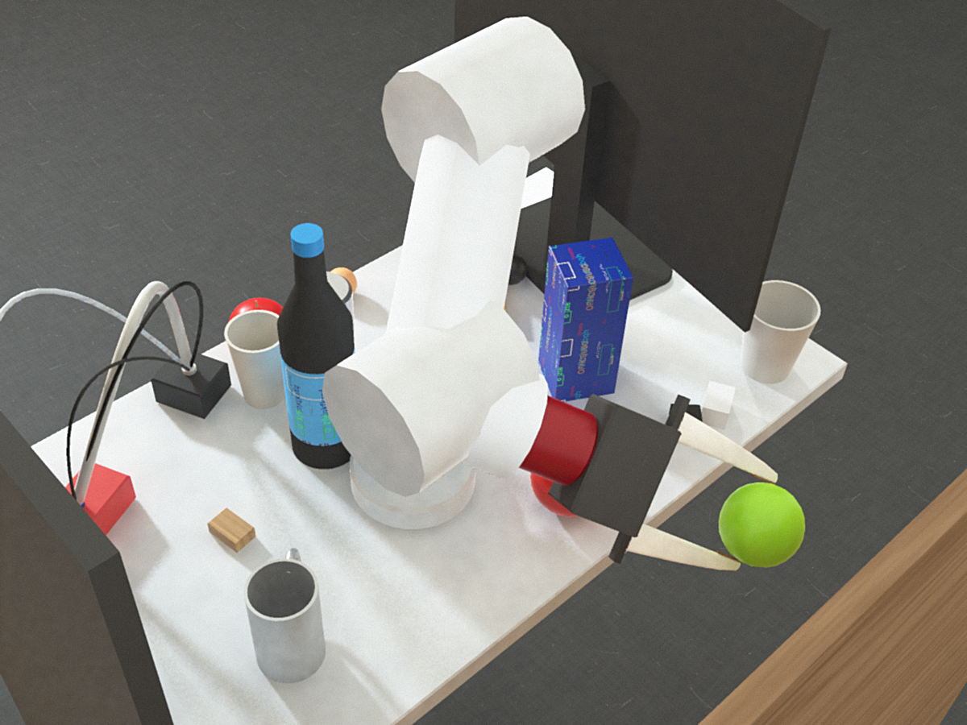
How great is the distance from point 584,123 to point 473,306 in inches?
25.10

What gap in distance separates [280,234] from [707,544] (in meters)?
1.193

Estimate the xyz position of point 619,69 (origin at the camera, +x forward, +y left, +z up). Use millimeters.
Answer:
(1333, -152, 329)

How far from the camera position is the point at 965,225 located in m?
2.781

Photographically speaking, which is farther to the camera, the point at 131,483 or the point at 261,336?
the point at 261,336

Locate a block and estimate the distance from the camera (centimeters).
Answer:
(717, 404), 135.0 centimeters

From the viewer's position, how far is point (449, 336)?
2.598 feet

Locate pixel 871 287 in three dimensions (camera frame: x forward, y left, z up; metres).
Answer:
(2.612, -0.853, 0.164)

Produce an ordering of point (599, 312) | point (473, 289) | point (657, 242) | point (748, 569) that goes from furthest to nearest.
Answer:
point (748, 569) > point (657, 242) > point (599, 312) > point (473, 289)

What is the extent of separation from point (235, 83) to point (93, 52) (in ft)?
1.367

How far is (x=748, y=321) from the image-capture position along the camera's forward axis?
4.290 ft

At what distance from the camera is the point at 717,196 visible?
127.0 cm

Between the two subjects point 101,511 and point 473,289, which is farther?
point 101,511

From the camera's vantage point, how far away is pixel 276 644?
106.8 cm

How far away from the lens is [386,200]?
2.771 meters

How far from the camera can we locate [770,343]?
4.454ft

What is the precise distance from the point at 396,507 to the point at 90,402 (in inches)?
49.93

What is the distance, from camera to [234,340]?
1326mm
